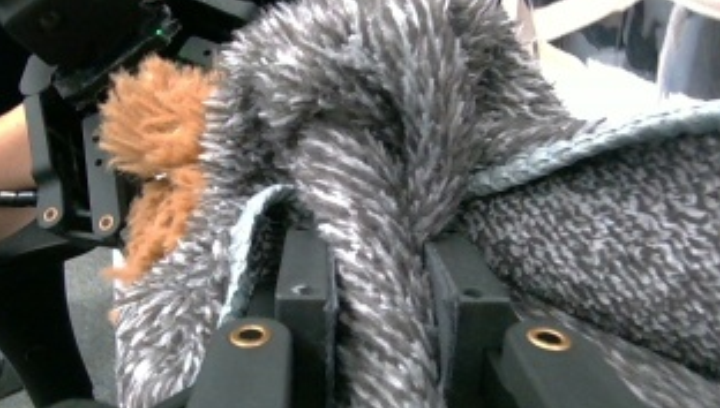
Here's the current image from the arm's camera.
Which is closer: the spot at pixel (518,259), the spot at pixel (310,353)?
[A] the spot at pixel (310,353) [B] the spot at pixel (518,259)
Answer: A
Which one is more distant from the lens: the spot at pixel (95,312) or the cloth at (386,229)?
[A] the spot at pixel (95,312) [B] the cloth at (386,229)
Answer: A
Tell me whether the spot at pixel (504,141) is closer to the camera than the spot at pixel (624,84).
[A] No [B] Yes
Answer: B
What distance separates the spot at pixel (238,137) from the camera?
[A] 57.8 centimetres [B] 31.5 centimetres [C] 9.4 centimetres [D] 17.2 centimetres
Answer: C
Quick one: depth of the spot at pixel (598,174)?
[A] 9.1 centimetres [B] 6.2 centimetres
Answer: A
